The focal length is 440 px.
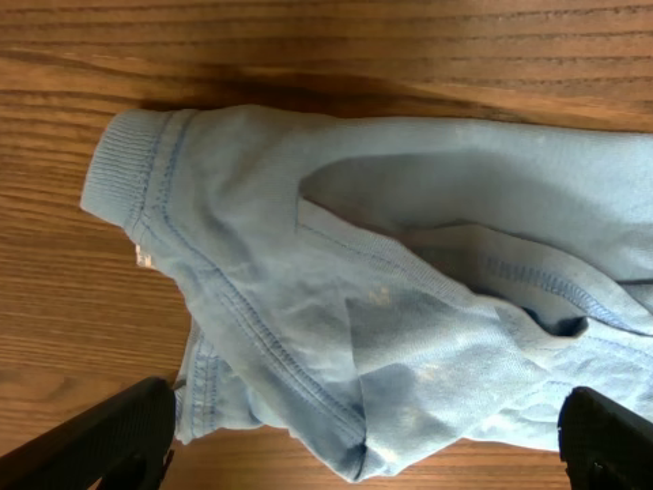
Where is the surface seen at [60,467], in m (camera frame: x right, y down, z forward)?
(-0.037, 0.031, 0.066)

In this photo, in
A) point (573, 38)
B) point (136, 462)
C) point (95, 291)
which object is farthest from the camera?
point (95, 291)

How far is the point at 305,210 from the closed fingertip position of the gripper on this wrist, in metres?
0.068

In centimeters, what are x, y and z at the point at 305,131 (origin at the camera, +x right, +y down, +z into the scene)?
(-0.7, -3.7, 14.7)

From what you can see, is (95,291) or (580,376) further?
(95,291)

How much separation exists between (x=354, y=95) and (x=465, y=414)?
0.132m

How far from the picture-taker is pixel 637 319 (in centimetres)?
16.0

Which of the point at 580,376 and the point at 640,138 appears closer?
the point at 640,138

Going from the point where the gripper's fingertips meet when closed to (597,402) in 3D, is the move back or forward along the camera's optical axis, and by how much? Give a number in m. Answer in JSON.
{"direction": "back", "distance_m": 0.017}

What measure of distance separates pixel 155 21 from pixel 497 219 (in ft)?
0.448

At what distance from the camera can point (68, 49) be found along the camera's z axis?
16.0 cm

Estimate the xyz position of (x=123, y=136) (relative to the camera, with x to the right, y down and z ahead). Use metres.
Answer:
(-0.066, -0.035, 0.151)

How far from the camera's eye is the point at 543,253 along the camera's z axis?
0.513 ft

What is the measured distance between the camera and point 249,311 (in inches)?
6.56

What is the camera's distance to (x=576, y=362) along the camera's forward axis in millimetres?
173

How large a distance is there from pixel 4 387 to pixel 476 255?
0.869ft

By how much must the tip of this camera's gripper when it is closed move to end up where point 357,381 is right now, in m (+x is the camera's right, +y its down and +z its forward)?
(0.004, 0.020, 0.078)

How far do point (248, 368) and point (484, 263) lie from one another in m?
0.099

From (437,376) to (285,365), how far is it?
2.33 inches

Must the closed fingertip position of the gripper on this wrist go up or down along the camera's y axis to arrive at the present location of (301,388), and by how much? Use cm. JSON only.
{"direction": "down", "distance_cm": 2.3}

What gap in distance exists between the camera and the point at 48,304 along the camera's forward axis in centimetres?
22.4

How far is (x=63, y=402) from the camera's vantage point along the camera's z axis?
0.856ft

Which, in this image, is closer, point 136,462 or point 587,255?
point 136,462

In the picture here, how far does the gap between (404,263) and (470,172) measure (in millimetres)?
43

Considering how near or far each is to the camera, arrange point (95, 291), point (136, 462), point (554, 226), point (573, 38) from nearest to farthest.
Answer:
point (136, 462)
point (573, 38)
point (554, 226)
point (95, 291)

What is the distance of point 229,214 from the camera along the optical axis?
0.492ft

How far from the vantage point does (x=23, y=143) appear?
7.13 inches
